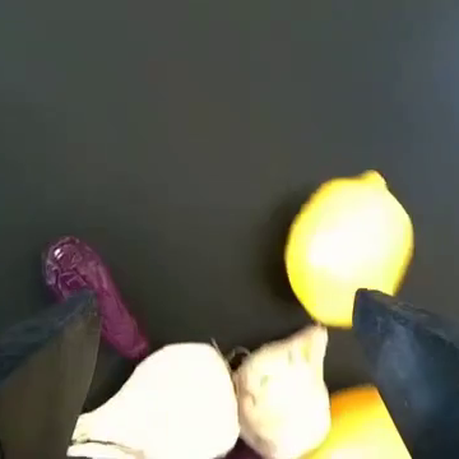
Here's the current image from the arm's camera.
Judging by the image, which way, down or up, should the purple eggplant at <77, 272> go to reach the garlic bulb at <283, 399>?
Down
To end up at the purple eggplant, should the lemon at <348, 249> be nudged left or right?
Left
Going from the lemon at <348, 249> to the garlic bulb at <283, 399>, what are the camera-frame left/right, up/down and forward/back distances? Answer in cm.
Left 3 centimeters, then down 6 centimeters, then back 1 centimeter
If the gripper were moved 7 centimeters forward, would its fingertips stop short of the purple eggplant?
No
